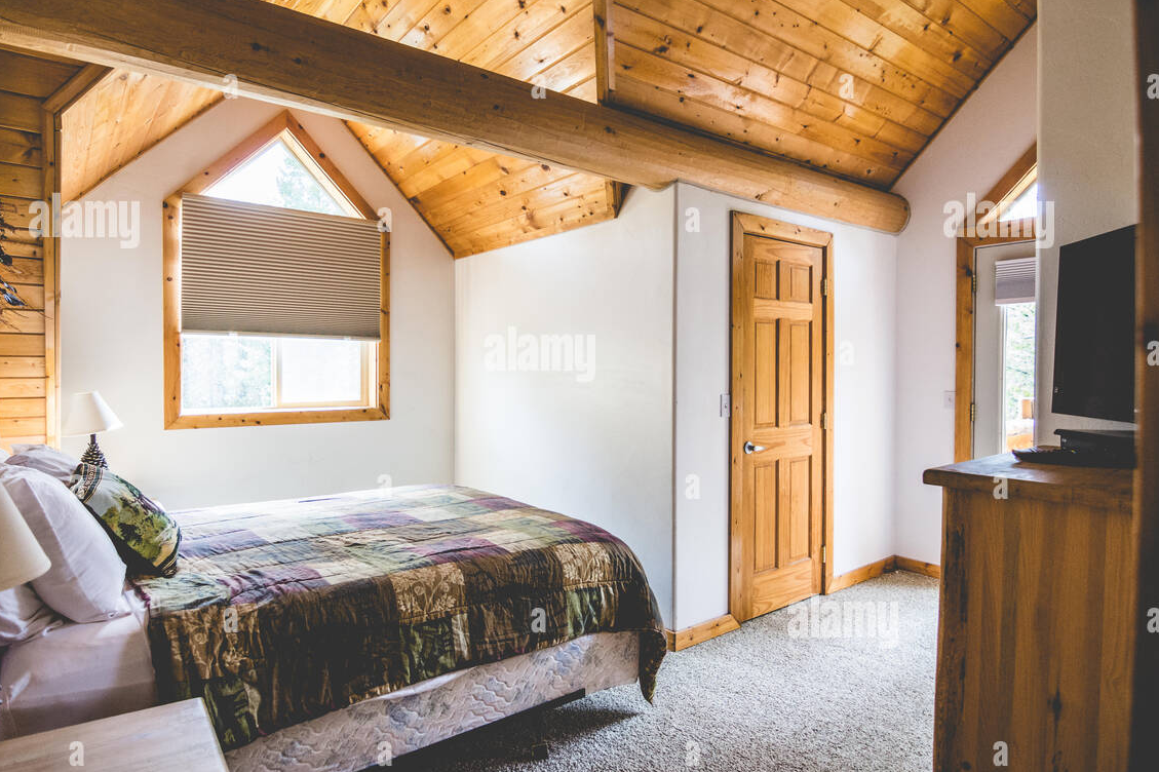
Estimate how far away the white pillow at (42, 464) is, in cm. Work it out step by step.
Opposite edges: (11, 446), (75, 469)
Actual span ≈ 23.2 cm
Apparent span = sqrt((75 - 11)^2 + (469 - 446)^2) = 68 px
Focal length ≈ 640 px
Distance from the camera = focal length * actual span / apparent span = 640 * 23.2 / 68 = 218.4 cm
